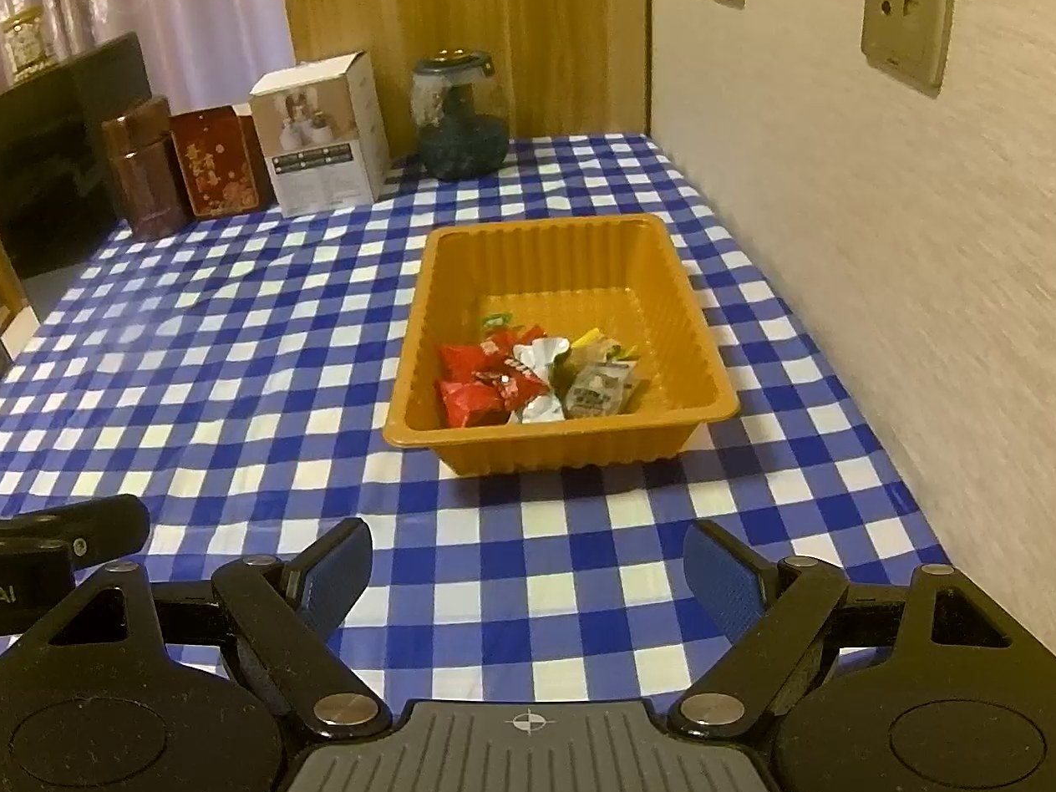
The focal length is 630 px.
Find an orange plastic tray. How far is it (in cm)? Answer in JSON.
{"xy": [573, 274], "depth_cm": 57.6}
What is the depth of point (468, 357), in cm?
45.8
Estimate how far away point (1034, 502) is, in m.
0.251
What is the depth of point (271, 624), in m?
0.072
